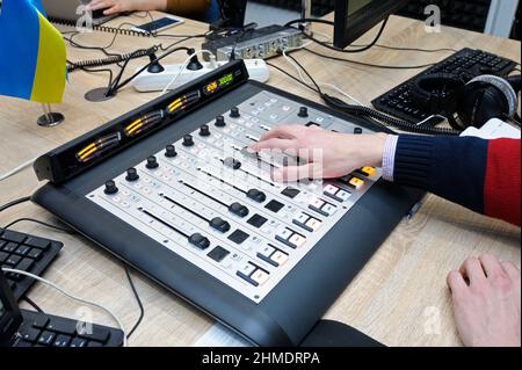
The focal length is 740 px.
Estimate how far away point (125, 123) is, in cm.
129.0
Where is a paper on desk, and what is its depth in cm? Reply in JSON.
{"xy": [220, 338], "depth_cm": 106.4}
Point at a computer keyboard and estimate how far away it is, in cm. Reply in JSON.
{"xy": [448, 65], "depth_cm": 163.5}
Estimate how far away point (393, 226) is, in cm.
119.5
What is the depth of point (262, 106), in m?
1.395
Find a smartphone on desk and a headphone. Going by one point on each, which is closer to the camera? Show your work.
Smartphone on desk: pixel (159, 24), depth: about 196.0 cm
Headphone: pixel (468, 98), depth: about 135.6 cm
Compare the depths: 135.6 < 196.0
Closer to the camera: headphone
